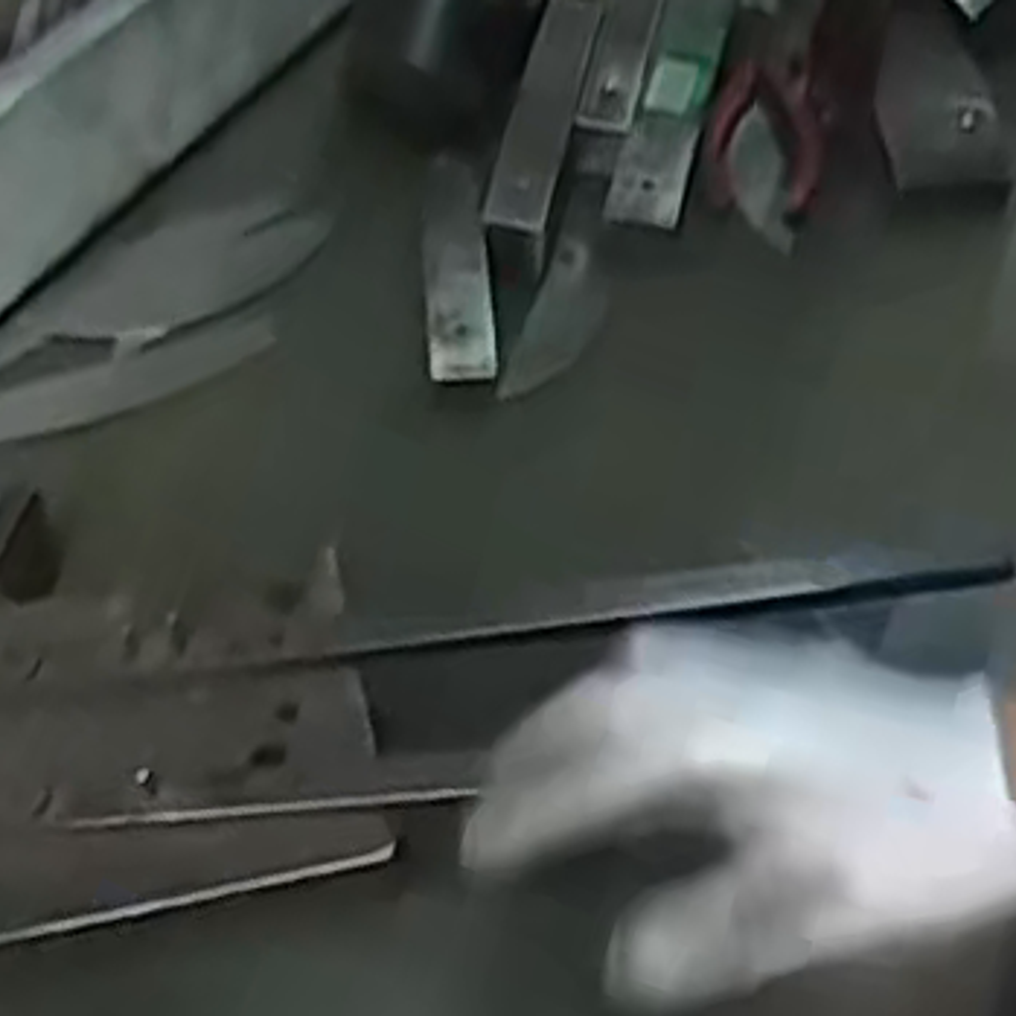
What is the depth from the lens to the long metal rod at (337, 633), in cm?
54.2
